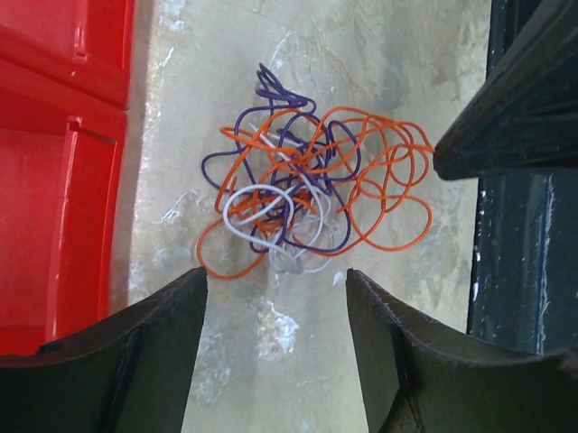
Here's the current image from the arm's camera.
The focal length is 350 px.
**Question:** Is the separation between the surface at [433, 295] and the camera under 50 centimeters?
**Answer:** Yep

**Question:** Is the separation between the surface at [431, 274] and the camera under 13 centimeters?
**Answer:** Nope

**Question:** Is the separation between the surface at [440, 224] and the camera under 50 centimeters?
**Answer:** Yep

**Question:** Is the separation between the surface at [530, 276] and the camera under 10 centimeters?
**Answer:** Nope

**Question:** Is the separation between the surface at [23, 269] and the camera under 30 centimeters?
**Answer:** Yep

